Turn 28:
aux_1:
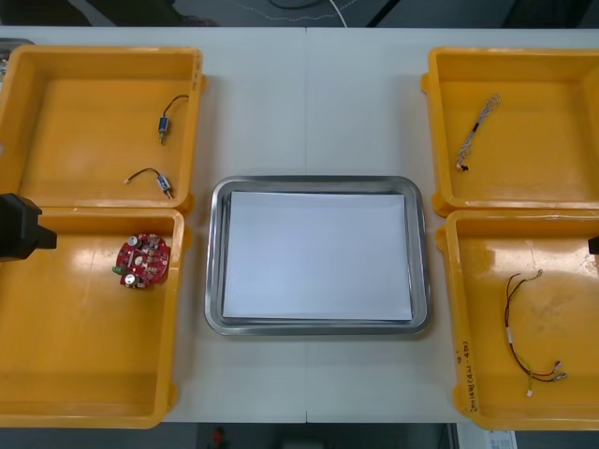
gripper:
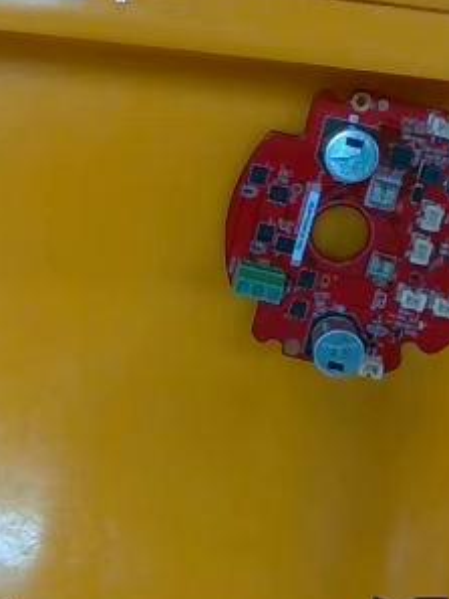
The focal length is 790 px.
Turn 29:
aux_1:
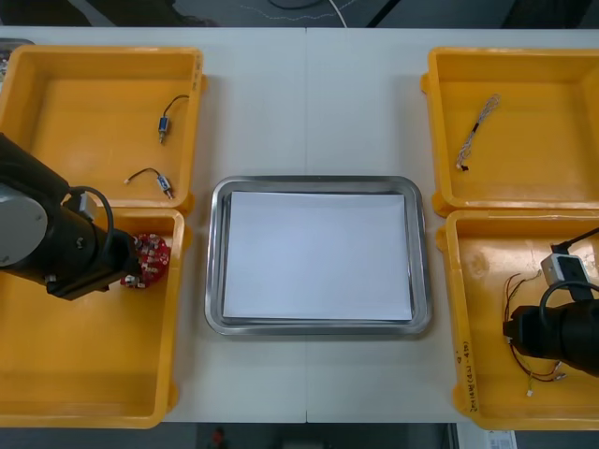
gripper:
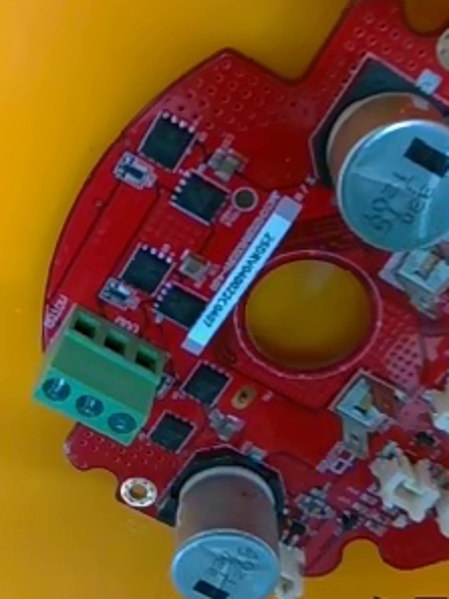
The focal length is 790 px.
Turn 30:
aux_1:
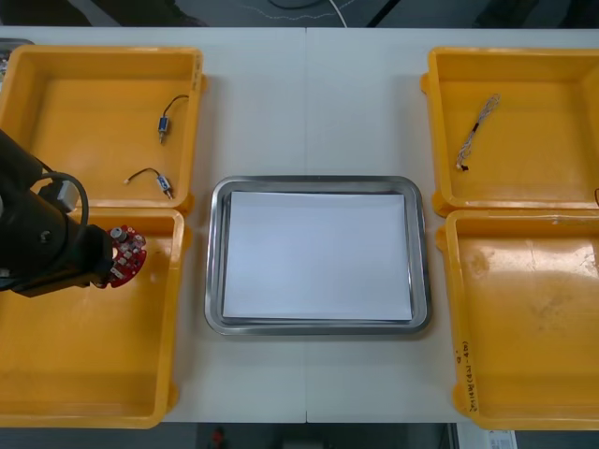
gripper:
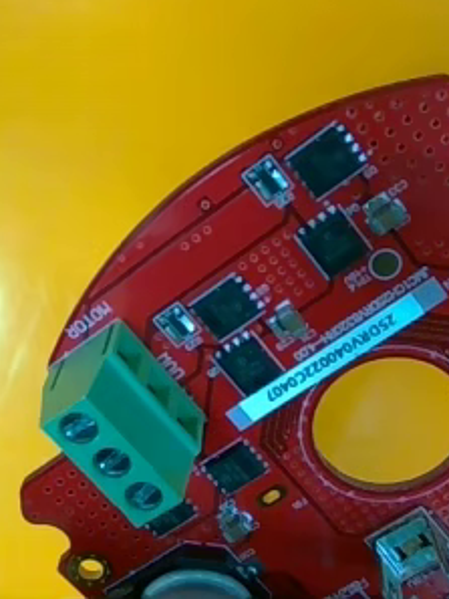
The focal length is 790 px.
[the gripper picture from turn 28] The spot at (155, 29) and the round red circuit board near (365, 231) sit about 11.3 centimetres from each other.
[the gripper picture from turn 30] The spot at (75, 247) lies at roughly 17.7 centimetres from the camera.
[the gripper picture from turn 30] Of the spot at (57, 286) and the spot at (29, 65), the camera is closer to the spot at (29, 65).
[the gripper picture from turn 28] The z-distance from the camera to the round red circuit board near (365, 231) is 26.1 centimetres.
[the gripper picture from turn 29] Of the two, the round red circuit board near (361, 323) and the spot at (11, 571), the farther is the spot at (11, 571).
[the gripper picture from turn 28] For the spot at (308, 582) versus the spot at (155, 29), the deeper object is the spot at (308, 582).
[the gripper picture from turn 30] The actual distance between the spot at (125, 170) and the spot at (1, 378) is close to 6.5 centimetres.
